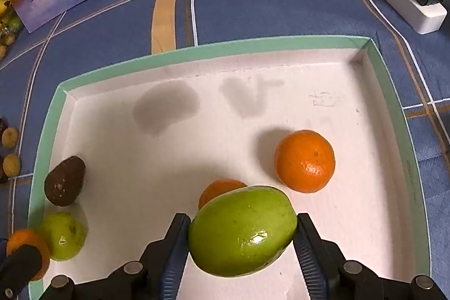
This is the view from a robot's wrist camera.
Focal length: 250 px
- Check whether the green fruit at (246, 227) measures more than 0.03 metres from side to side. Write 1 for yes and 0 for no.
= 1
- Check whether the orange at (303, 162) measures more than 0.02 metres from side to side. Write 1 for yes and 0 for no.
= 1
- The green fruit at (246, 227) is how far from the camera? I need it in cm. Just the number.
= 8.8
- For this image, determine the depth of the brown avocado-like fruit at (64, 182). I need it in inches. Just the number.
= 6.5
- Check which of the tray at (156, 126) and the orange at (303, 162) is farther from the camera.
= tray
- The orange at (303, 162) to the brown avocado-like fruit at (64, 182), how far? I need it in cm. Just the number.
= 17.5
